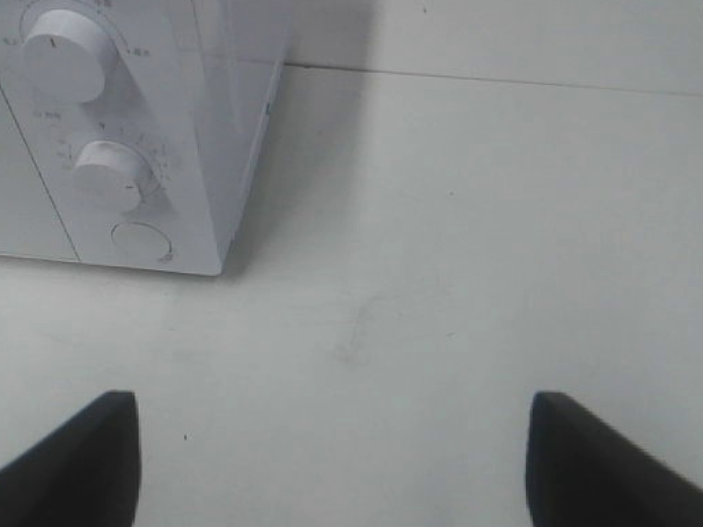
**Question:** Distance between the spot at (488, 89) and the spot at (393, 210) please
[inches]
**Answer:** 7 inches

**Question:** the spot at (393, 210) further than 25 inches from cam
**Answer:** No

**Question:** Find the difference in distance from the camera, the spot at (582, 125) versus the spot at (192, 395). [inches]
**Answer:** 6 inches

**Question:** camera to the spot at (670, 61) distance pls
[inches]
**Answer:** 24 inches

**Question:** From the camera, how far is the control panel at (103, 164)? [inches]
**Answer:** 13 inches

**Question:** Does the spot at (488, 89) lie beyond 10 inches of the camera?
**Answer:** Yes

